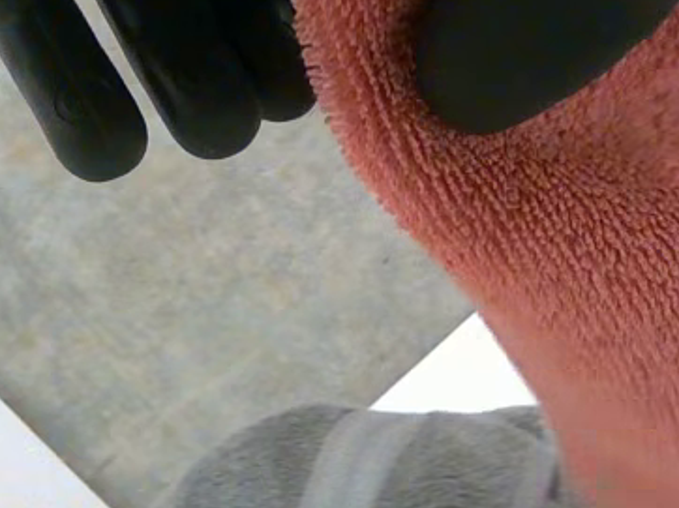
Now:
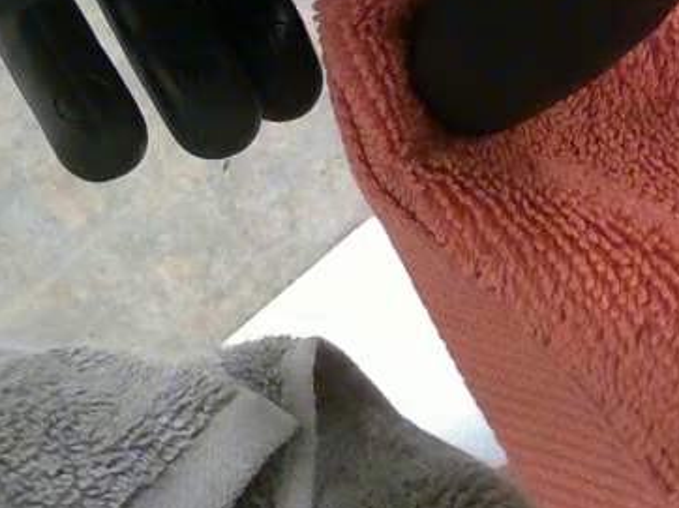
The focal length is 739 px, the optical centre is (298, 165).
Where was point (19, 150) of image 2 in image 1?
[239, 255]
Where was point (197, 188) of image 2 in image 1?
[366, 278]
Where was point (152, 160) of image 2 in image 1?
[334, 259]
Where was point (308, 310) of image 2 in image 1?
[459, 369]
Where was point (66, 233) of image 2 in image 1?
[272, 314]
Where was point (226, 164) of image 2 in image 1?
[386, 259]
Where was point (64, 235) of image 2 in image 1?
[271, 315]
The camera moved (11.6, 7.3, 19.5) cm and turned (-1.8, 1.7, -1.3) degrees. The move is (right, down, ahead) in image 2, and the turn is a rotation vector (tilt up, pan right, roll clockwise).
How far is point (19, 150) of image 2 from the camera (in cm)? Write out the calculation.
In image 1: (239, 255)
Lens distortion: small
Without the rotation = (239, 255) rotated by (1.8, -1.7, 1.3) degrees = (215, 230)
Shift in x = 215 - 19 = 196 px
Pixels from centre = 215 - 298 = -83 px
Depth = (focal length · move right - pixels from centre · move ahead) / shift = (739 · 11.6 - (-83) · 19.5) / 196 = (8572.4 - (-1618.5)) / 196 = 10190.9 / 196 = 52.0 cm
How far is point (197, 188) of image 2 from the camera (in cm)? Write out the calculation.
In image 1: (366, 278)
Lens distortion: small
Without the rotation = (366, 278) rotated by (1.8, -1.7, 1.3) degrees = (341, 255)
Shift in x = 341 - 197 = 144 px
Pixels from centre = 341 - 298 = 43 px
Depth = (focal length · move right - pixels from centre · move ahead) / shift = (739 · 11.6 - 43 · 19.5) / 144 = (8572.4 - 838.5) / 144 = 7733.9 / 144 = 53.7 cm
